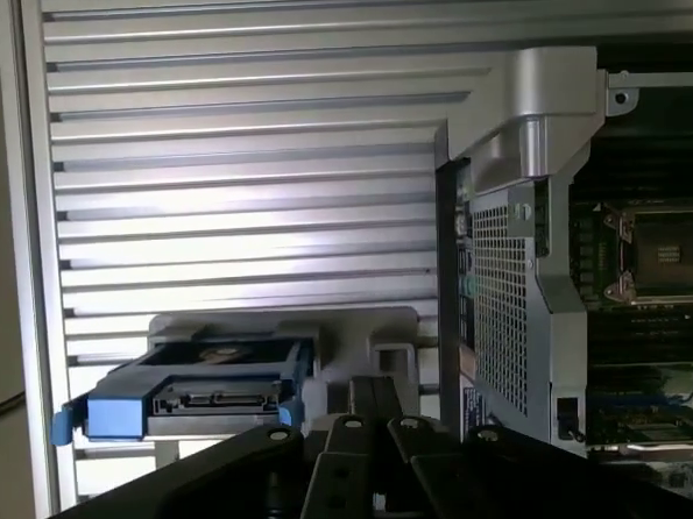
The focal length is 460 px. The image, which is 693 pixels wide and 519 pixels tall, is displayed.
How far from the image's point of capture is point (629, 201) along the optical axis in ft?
1.169

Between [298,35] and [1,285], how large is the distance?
1.141m

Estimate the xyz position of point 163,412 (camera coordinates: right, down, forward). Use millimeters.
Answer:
(-89, 75, 221)

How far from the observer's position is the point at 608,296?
0.358 metres

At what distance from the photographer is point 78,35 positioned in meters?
0.365

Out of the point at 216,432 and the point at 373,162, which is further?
the point at 373,162

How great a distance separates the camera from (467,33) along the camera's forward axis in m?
0.370

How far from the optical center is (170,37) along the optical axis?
36.6 cm

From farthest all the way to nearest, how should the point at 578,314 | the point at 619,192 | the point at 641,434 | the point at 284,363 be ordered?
the point at 619,192
the point at 641,434
the point at 284,363
the point at 578,314

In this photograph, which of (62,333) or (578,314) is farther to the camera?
(62,333)

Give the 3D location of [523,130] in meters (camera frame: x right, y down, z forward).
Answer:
(0.083, -0.060, 0.216)

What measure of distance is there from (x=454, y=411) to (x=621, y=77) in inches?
10.23

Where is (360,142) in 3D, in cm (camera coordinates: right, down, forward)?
(1.1, -9.4, 37.1)

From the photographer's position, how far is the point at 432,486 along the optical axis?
0.083 metres

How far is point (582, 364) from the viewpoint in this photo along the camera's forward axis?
20.9cm

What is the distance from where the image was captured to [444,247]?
14.14 inches

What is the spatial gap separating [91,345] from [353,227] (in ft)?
0.773

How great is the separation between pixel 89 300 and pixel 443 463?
36.2 centimetres

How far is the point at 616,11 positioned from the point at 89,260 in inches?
18.64

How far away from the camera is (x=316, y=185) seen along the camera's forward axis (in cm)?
37.1

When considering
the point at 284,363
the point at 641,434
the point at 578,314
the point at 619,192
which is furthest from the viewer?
the point at 619,192

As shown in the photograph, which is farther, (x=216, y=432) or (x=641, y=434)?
(x=641, y=434)
